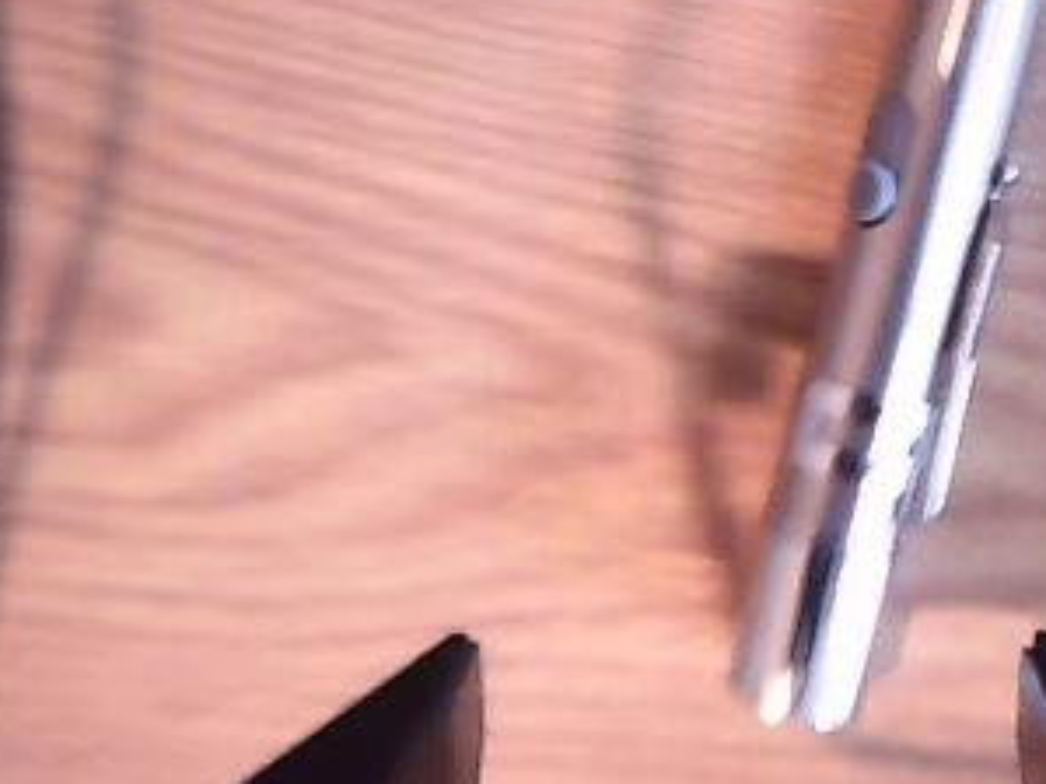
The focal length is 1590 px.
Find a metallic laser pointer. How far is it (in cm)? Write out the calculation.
Location: (879, 414)
Endpoints: (848, 225), (997, 263)
Apparent span = sqrt((997 - 848)^2 + (263 - 225)^2) = 154 px
Physical span ≈ 1.8 cm
Depth = focal length * physical span / apparent span = 1590 * 1.8 / 154 = 18.6 cm
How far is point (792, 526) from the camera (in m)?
0.19
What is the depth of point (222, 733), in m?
0.22
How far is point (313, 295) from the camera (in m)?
0.21
